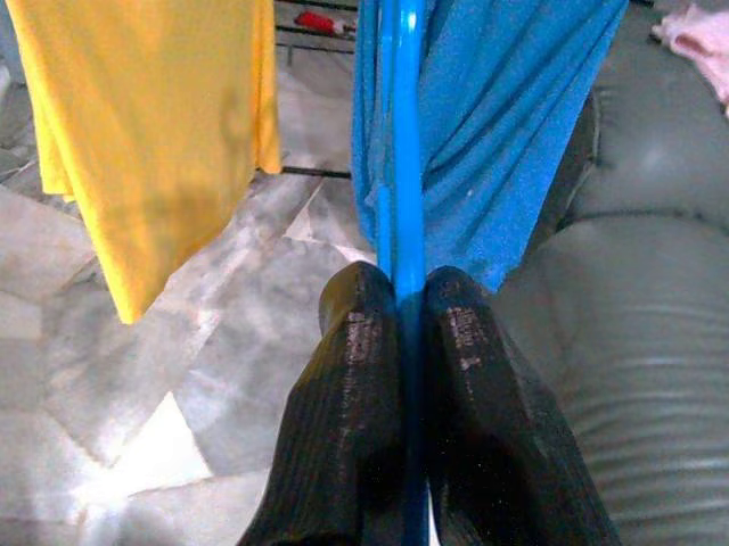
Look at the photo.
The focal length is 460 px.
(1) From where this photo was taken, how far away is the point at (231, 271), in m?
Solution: around 0.963m
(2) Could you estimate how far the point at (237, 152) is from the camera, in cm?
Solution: around 73.7cm
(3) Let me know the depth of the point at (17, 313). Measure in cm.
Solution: around 84.4cm
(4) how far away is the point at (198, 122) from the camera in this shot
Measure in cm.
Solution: around 62.3cm
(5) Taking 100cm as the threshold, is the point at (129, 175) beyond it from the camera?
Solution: no
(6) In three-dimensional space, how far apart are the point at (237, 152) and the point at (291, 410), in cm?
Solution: around 73.1cm
